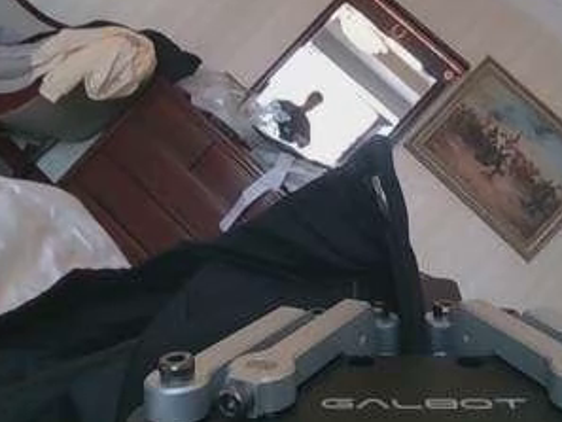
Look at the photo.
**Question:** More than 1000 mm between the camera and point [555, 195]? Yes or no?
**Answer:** Yes

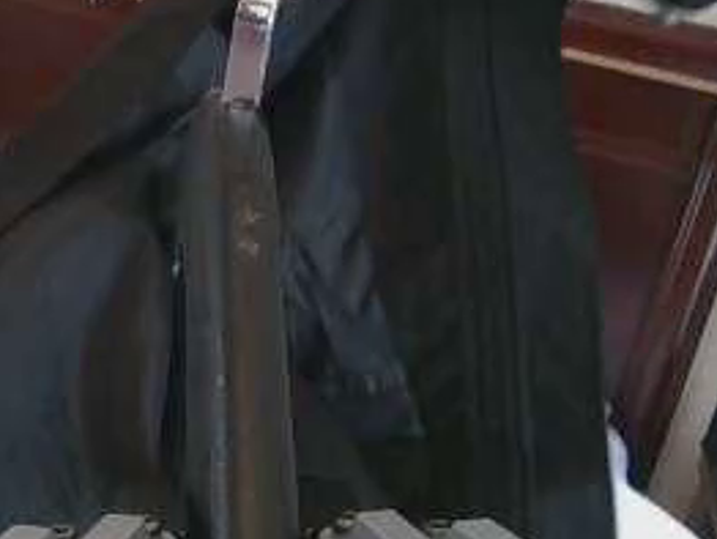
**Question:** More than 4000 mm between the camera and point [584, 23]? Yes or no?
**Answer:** No

